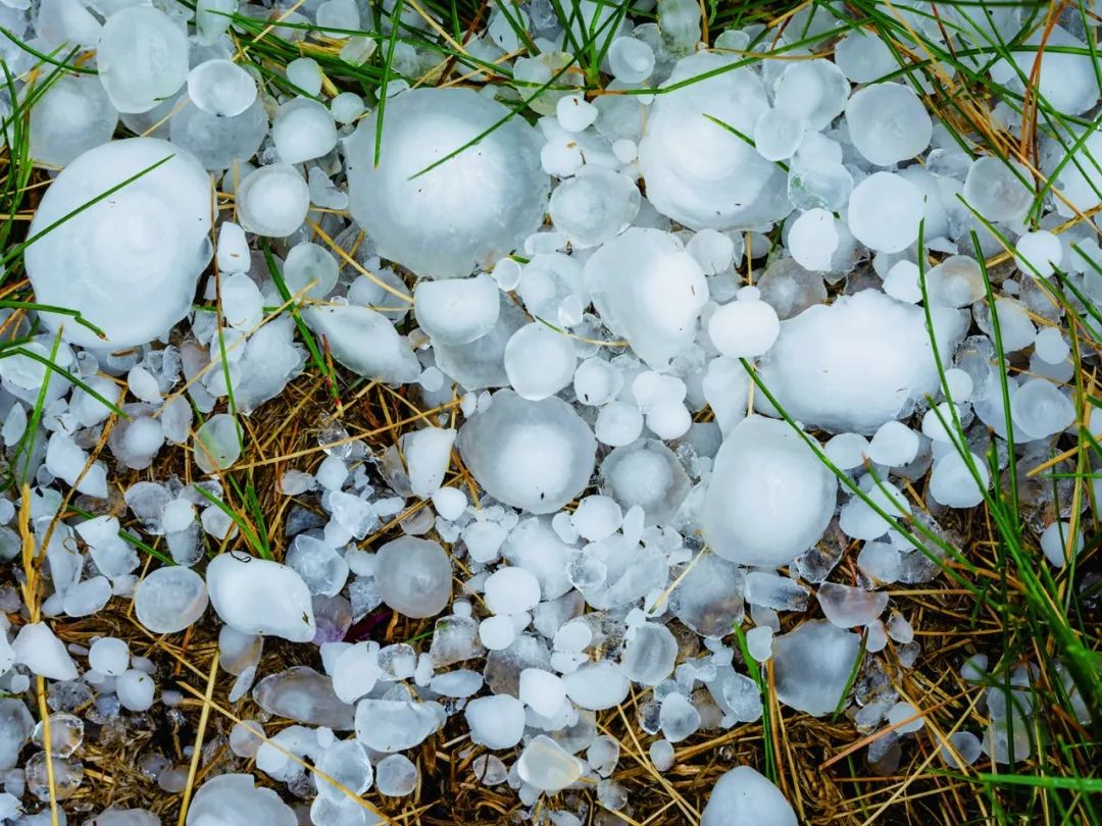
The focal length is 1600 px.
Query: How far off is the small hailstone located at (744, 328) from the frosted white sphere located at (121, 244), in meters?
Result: Roughly 0.111 meters.
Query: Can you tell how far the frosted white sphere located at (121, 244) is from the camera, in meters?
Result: Roughly 0.283 meters.
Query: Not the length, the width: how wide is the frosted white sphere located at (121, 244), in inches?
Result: Roughly 1.5 inches.
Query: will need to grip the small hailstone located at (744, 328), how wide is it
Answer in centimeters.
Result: Roughly 1.3 centimeters.
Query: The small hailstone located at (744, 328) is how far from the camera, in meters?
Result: Roughly 0.287 meters.
